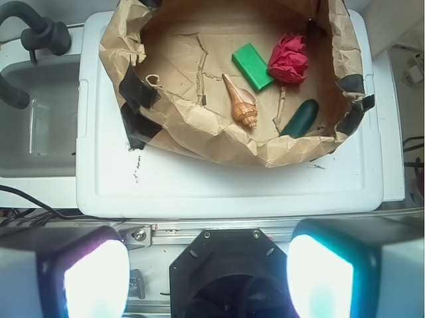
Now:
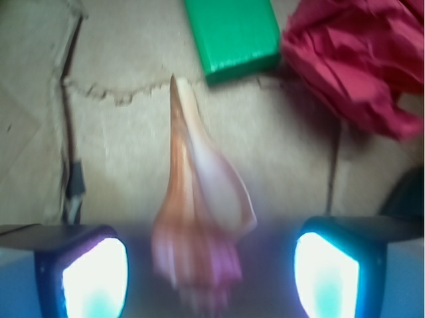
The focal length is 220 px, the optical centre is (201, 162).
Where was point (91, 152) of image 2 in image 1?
[209, 93]
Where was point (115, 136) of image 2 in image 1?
[216, 89]
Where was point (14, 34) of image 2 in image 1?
[182, 55]
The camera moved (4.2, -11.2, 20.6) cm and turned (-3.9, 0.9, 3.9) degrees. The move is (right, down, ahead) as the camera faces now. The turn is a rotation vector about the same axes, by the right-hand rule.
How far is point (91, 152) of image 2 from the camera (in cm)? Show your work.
Same point in image 1: (209, 93)
Lens distortion: small
With the camera's turn undone = (209, 93) rotated by (3.9, -0.9, -3.9) degrees = (200, 76)
Parallax in x = 200 - 91 = 109 px
Pixels from centre = 200 - 201 = -1 px
Depth = (focal length × move right - pixels from centre × move ahead) / parallax = (220 × 4.2 - (-1) × 20.6) / 109 = (924 - (-20.6)) / 109 = 944.6 / 109 = 8.7 cm
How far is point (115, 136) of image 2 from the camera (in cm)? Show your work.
Same point in image 1: (216, 89)
Lens distortion: small
With the camera's turn undone = (216, 89) rotated by (3.9, -0.9, -3.9) degrees = (207, 71)
Parallax in x = 207 - 115 = 92 px
Pixels from centre = 207 - 201 = 6 px
Depth = (focal length × move right - pixels from centre × move ahead) / parallax = (220 × 4.2 - 6 × 20.6) / 92 = (924 - 123.6) / 92 = 800.4 / 92 = 8.7 cm
